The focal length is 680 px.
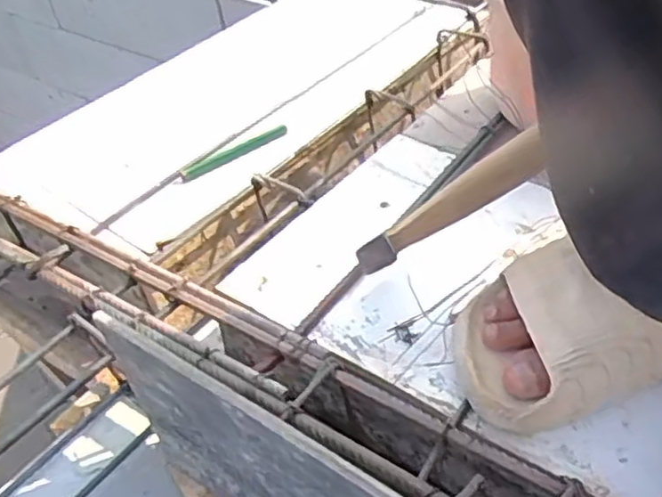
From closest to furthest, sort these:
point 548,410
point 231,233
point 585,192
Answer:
point 585,192
point 548,410
point 231,233

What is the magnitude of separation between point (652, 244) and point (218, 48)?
75.4 cm

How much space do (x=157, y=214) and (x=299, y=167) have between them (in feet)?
0.556

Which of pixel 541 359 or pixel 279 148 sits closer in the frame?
pixel 541 359

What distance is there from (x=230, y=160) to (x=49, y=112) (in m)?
1.652

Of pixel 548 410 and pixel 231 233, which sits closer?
pixel 548 410

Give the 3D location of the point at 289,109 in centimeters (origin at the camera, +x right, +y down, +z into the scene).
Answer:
(-4.8, -16.3, 80.5)

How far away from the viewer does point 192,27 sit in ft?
4.879

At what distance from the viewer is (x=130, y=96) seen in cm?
92.5

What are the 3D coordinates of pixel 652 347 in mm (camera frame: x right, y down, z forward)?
(214, 66, 447)

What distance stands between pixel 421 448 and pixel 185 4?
1.188 meters

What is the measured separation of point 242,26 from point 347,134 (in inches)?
12.27

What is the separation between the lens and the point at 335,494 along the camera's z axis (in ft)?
1.355

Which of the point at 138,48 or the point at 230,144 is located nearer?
the point at 230,144

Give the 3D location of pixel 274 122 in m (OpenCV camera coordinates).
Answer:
(-0.065, -0.146, 0.795)

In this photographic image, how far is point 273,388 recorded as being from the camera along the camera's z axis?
49.5 centimetres

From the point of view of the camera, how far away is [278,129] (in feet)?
2.584

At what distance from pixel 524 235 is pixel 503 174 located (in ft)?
0.455

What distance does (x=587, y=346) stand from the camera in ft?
1.461

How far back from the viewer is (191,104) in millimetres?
951

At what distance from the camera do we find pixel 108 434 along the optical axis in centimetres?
62.6

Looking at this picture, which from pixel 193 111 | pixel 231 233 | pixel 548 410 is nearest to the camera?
pixel 548 410

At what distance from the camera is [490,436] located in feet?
1.550
